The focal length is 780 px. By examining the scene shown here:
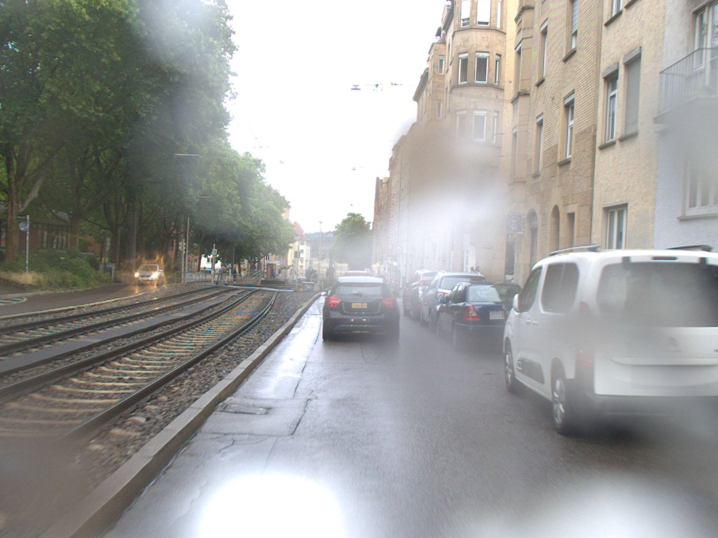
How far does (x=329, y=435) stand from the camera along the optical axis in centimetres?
730

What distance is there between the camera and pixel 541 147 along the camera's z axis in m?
29.2

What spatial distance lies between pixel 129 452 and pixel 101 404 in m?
3.08

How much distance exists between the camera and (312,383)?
10.8 metres

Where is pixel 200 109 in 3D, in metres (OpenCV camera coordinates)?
(-8.48, -8.17, 42.13)

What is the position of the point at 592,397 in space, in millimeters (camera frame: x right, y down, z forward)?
(2134, 1125, 7140)

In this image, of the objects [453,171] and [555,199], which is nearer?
[555,199]

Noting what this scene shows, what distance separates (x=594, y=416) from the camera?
741 centimetres

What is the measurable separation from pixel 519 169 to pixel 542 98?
3.12 metres

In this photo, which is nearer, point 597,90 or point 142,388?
point 142,388

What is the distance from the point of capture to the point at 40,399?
30.2 feet

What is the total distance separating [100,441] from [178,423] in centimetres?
67

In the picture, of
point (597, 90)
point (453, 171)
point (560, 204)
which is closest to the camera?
point (597, 90)

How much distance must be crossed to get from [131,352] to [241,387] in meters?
4.11

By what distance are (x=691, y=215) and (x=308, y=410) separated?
10263 millimetres

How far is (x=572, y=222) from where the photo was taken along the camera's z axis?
24.5 meters

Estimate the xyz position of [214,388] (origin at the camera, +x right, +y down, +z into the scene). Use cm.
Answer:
(-169, 133, 921)

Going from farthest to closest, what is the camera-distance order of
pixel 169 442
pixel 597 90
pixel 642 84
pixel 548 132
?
pixel 548 132
pixel 597 90
pixel 642 84
pixel 169 442

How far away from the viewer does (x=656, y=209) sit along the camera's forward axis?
17538 mm

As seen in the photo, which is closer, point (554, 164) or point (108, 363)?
point (108, 363)

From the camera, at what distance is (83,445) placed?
665cm

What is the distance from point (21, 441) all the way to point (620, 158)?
1675 cm

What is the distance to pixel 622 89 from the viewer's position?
2005 cm
